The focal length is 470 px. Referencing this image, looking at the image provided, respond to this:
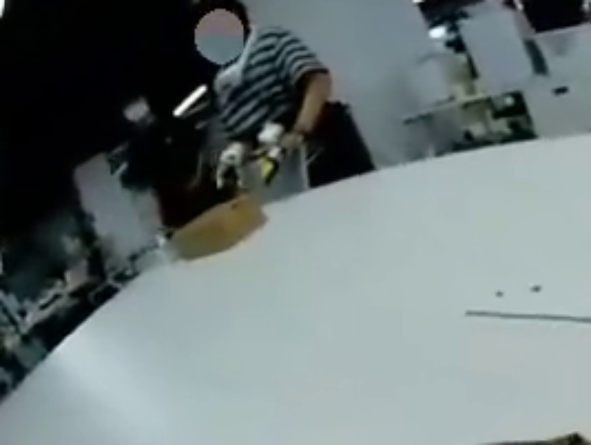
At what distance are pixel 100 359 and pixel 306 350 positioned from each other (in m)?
0.653

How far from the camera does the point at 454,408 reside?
10.97 inches

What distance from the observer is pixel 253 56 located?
1565 millimetres

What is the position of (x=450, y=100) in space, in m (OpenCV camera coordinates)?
(0.765, -0.681, 2.355)

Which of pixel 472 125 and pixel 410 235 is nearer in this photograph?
pixel 410 235

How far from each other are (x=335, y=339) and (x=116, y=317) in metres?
0.979

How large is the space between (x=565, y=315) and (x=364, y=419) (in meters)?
0.176

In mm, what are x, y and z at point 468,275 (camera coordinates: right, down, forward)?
(174, 51, 450)

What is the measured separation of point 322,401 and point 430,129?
106.16 inches

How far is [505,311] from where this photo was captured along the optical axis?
0.357m

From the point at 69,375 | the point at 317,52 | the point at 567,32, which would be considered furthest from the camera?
the point at 317,52

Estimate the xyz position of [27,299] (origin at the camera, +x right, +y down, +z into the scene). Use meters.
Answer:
(-3.076, 0.588, 4.689)

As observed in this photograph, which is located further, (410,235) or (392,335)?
(410,235)

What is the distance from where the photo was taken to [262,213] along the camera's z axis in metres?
1.292

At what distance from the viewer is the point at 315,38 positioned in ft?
8.357

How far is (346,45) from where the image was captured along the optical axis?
265.1cm

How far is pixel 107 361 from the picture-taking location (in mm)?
873

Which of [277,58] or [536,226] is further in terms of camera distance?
[277,58]

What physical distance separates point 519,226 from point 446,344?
0.226 m

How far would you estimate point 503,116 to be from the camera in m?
2.800

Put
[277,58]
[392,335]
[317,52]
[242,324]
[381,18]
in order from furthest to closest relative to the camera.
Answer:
1. [381,18]
2. [317,52]
3. [277,58]
4. [242,324]
5. [392,335]

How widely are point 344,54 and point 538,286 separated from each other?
249.5cm

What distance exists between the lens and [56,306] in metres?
4.453
